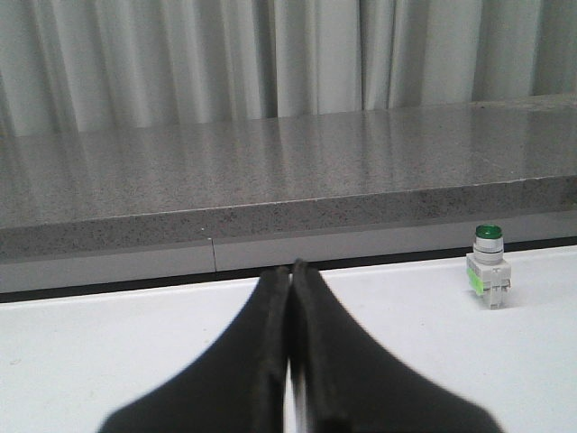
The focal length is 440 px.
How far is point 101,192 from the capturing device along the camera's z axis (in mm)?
600

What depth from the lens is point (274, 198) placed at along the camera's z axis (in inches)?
20.66

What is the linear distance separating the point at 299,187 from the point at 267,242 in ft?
0.271

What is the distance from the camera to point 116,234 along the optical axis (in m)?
0.511

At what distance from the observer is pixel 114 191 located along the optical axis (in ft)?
1.971

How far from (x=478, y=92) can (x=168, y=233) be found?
98.4 centimetres

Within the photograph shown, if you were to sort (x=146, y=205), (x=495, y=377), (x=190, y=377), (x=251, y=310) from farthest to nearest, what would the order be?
(x=146, y=205)
(x=495, y=377)
(x=251, y=310)
(x=190, y=377)

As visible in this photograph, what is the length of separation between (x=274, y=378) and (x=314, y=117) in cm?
102.8

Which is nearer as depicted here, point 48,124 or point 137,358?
point 137,358

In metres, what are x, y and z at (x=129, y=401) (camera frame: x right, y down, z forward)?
(-0.127, 0.163, 0.355)

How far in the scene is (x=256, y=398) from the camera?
0.062 meters

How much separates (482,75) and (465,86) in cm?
7.5

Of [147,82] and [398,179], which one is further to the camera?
[147,82]

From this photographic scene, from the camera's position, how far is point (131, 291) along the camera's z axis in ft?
1.754

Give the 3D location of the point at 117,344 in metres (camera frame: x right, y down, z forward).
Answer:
(-0.169, 0.145, 0.439)

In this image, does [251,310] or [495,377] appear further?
[495,377]

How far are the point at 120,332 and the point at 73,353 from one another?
0.150 feet

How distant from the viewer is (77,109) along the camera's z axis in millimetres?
1067

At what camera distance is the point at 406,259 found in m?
0.555

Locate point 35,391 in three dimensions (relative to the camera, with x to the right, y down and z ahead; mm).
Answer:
(-219, 168, 384)

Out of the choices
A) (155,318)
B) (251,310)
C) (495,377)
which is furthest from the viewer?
(155,318)

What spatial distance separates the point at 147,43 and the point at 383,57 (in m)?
0.563

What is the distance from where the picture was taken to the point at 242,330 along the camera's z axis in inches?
3.35
